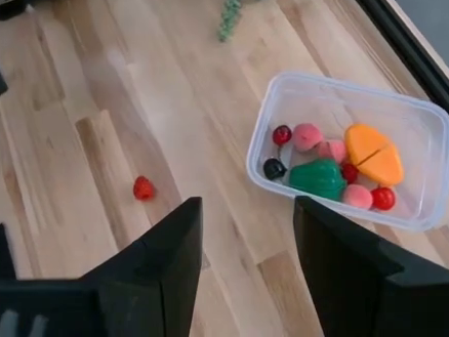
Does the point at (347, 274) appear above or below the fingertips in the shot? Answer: below
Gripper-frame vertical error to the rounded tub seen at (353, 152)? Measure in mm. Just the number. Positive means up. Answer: -68
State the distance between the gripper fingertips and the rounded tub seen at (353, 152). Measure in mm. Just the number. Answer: 280
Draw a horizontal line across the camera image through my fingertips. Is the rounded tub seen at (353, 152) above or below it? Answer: above
